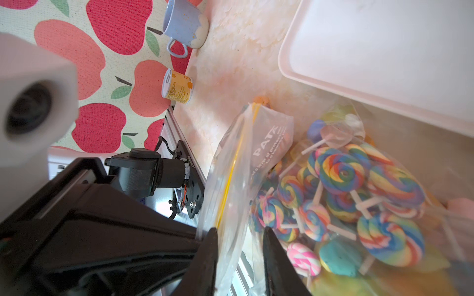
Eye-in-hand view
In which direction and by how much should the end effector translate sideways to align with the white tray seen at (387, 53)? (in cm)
right by 12.3

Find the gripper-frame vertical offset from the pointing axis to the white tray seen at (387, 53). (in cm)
up by 8.8

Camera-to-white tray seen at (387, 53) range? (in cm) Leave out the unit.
13.8

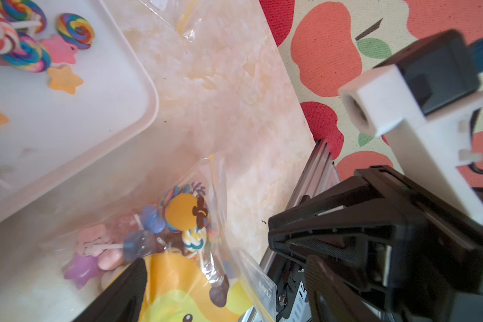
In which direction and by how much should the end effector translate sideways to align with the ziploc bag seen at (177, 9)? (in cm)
left by 5.8

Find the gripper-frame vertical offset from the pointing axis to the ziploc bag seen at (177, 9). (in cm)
up by 14.0

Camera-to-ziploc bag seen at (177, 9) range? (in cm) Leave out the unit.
23.9

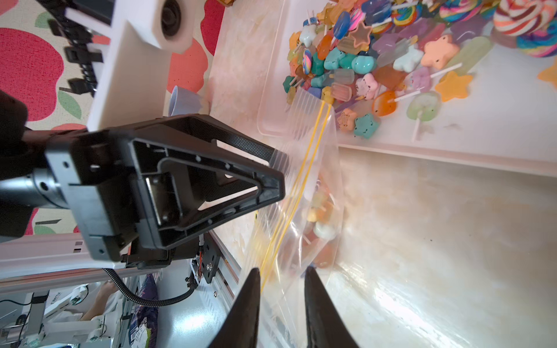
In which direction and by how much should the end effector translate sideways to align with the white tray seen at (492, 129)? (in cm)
right by 14.7

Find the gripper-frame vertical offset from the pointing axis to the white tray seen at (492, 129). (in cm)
up by 5.0

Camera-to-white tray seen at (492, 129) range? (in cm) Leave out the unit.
13.5

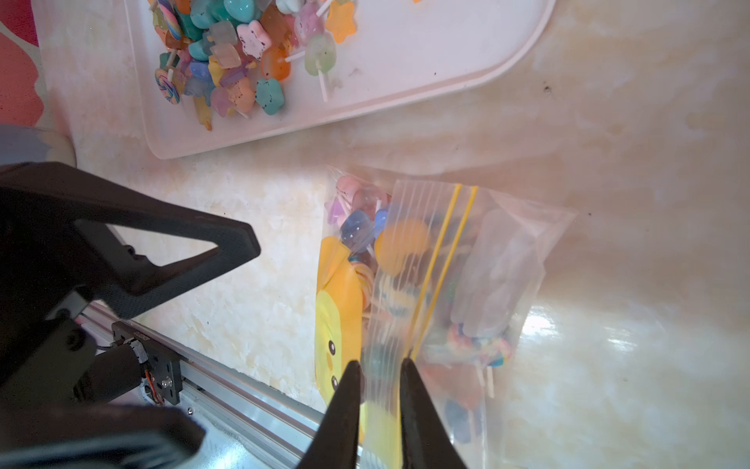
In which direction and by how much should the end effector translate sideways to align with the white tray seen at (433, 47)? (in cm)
right by 3.0

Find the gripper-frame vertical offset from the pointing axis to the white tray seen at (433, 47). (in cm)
up by 10.5

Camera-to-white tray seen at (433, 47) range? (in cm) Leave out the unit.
14.4

